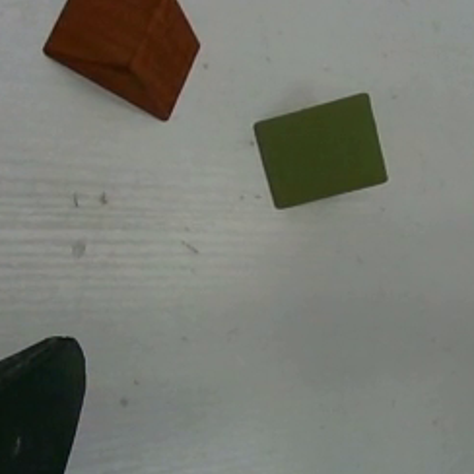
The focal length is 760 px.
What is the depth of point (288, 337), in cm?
24.8
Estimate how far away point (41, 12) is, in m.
0.209
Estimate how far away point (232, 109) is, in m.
0.241
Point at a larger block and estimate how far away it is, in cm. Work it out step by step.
Position in the image: (123, 35)
Opposite edges: (67, 4), (190, 66)
Span in pixels = sqrt((190 - 67)**2 + (66 - 4)**2) = 138 px
Physical span ~ 3.8 cm
Distance = focal length * physical span / span in pixels = 760 * 3.8 / 138 = 20.9 cm
